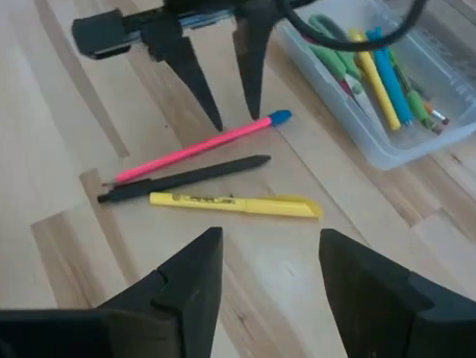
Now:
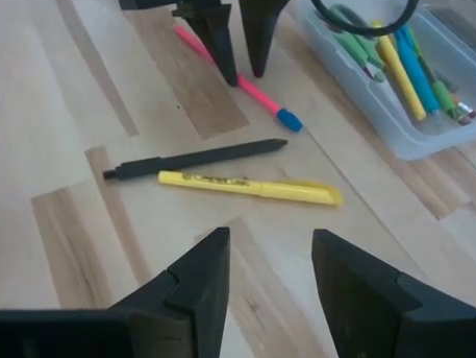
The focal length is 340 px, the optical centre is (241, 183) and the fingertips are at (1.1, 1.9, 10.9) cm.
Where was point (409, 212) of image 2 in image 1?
[385, 221]
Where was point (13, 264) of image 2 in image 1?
[18, 289]
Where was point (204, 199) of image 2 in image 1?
[194, 218]
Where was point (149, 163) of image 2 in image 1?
[140, 185]
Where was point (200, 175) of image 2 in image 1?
[189, 196]
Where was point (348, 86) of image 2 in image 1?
[327, 99]
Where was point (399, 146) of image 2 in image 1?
[375, 157]
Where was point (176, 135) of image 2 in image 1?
[164, 155]
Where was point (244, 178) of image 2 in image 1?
[231, 196]
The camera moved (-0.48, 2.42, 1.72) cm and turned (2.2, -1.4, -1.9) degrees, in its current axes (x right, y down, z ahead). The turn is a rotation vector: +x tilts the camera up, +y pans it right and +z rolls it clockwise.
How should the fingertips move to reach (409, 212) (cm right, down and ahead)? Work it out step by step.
In image 1: (385, 221)
Lens distortion: small
Without the rotation = (385, 221) rotated by (-2.2, 1.4, 1.9) degrees = (394, 240)
Parallax in y = 240 - 212 = 28 px
Pixels from centre = 240 - 183 = 57 px
Depth = (focal length · move down - pixels from centre · move ahead) / parallax = (340 · 2.42 - 57 · 1.72) / 28 = (822.8 - 98.04) / 28 = 724.76 / 28 = 25.9 cm
Right of the camera = (x - centre x) · depth / focal length = (409 - 241) · 25.9 / 340 = 12.8 cm
Down from the camera = (y - centre y) · depth / focal length = (212 - 183) · 25.9 / 340 = 2.2 cm
Offset = (right, down, depth) - fingertips = (12.8, 2.2, 25.9) - (1.1, 1.9, 10.9) = (11.7, 0.3, 15.0) cm
Between the fingers? no
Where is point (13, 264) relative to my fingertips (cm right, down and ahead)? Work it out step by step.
In image 1: (18, 289)
Lens distortion: small
Without the rotation = (18, 289) rotated by (-2.2, 1.4, 1.9) degrees = (23, 294)
Parallax in y = 294 - 264 = 30 px
Pixels from centre = 294 - 183 = 111 px
Depth = (focal length · move down - pixels from centre · move ahead) / parallax = (340 · 2.42 - 111 · 1.72) / 30 = (822.8 - 190.92) / 30 = 631.88 / 30 = 21.1 cm
Right of the camera ≈ -14.3 cm
Down from the camera ≈ 5.1 cm
Offset = (right, down, depth) - fingertips = (-14.3, 5.1, 21.1) - (1.1, 1.9, 10.9) = (-15.4, 3.2, 10.2) cm
Between the fingers? no
